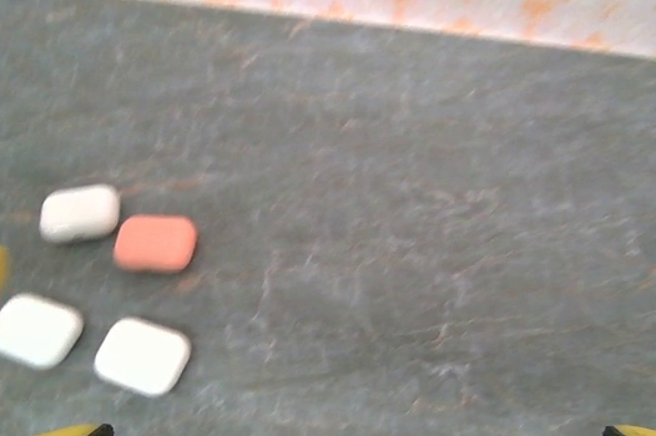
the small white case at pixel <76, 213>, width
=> 2.4 in
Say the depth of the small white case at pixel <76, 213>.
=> 15.0 in
